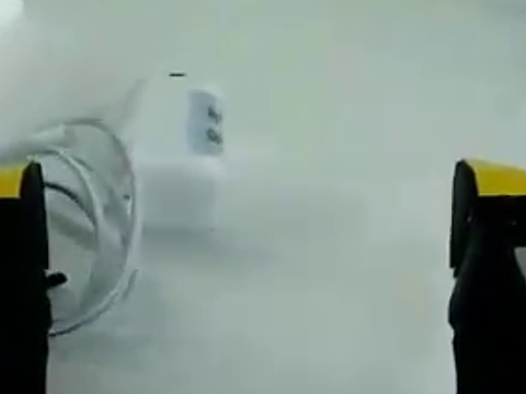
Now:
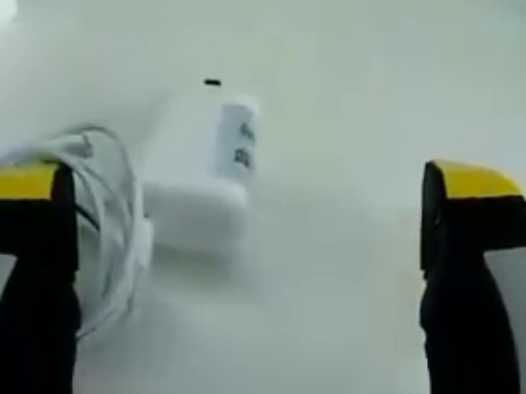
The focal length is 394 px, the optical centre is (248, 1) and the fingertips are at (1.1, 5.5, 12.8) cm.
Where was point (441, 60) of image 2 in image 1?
[421, 54]
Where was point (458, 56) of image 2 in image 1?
[437, 50]
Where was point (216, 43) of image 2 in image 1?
[209, 40]
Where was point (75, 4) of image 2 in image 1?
[75, 3]
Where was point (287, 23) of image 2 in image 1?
[273, 20]
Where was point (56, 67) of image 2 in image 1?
[60, 60]
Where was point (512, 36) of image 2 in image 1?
[490, 30]
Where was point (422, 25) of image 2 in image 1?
[403, 20]
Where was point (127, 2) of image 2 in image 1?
[124, 2]
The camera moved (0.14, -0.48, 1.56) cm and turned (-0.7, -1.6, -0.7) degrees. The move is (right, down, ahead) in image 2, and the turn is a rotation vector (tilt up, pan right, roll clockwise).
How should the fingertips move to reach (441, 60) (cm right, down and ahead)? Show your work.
Same point in image 1: (421, 54)
Lens distortion: too large to triangulate
Estimated depth ≈ 21.2 cm
Right of the camera ≈ 11.5 cm
Down from the camera ≈ 3.5 cm
Offset = (right, down, depth) − fingertips = (11.5, 3.5, 21.2) − (1.1, 5.5, 12.8) = (10.4, -2.0, 8.4) cm
Is that point where the fingertips would close? no
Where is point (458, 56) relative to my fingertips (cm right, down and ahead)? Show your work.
Same point in image 1: (437, 50)
Lens distortion: too large to triangulate
Estimated depth ≈ 21.5 cm
Right of the camera ≈ 12.8 cm
Down from the camera ≈ 3.4 cm
Offset = (right, down, depth) − fingertips = (12.8, 3.4, 21.5) − (1.1, 5.5, 12.8) = (11.7, -2.1, 8.7) cm
Is that point where the fingertips would close? no
